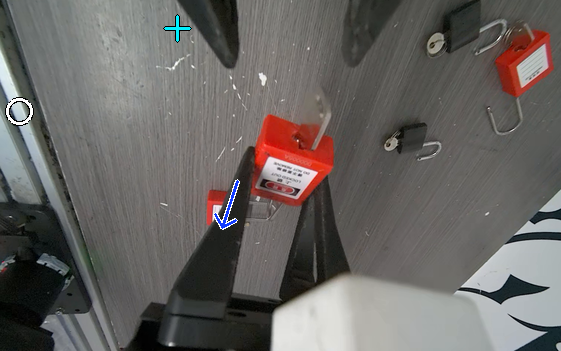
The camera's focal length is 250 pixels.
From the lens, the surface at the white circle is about 24cm away.
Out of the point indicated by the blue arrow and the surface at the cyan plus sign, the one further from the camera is the surface at the cyan plus sign.
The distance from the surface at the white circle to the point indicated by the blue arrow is 26cm.
